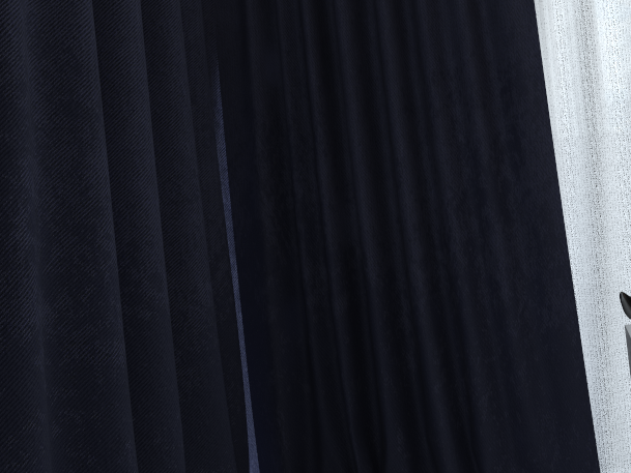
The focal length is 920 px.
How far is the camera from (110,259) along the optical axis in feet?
4.36

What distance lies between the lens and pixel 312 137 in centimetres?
194

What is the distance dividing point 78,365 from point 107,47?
517 mm

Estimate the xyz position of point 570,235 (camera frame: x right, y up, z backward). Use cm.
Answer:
(52, 0, -191)

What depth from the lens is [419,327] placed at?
1.83m

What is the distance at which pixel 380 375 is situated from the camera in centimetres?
185

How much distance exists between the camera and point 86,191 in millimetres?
1311

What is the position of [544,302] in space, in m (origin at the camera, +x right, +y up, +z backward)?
(0.44, -0.13, -1.83)

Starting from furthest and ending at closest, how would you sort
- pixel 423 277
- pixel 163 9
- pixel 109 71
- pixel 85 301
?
pixel 423 277 → pixel 163 9 → pixel 109 71 → pixel 85 301

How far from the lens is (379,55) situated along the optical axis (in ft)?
6.34

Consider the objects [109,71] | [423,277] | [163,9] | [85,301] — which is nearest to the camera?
[85,301]

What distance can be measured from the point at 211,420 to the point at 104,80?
0.66m

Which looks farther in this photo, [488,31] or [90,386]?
[488,31]

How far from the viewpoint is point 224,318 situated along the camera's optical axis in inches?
74.0

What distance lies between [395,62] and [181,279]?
2.03 feet

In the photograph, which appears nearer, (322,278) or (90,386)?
(90,386)

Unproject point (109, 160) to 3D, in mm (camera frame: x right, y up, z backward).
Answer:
(-336, 123, -1466)

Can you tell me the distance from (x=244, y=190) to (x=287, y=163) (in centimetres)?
11

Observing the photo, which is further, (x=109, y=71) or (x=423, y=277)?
(x=423, y=277)

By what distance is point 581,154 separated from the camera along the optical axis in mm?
1881

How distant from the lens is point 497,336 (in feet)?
6.10

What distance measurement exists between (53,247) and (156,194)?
0.84 ft

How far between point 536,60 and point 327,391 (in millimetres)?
794
